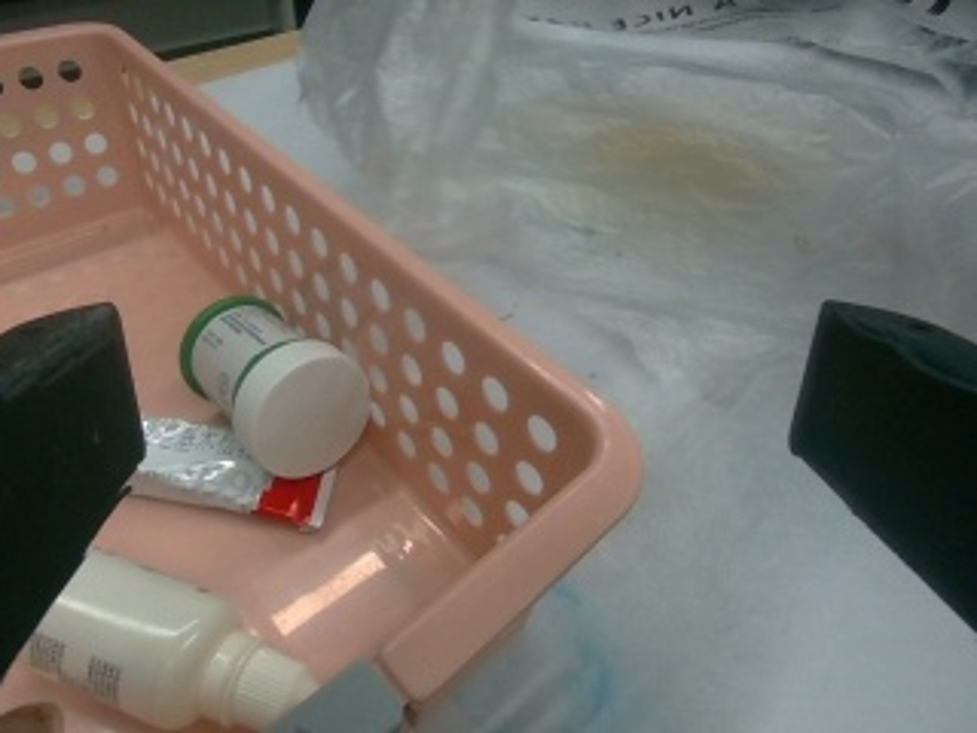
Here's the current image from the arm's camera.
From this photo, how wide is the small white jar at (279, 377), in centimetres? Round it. About 3 centimetres.
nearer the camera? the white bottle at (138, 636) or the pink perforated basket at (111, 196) The white bottle.
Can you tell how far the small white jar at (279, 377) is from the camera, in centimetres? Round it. About 18 centimetres.
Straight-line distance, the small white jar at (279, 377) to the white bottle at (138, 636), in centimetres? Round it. About 7 centimetres.
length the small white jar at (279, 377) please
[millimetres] About 65 millimetres.
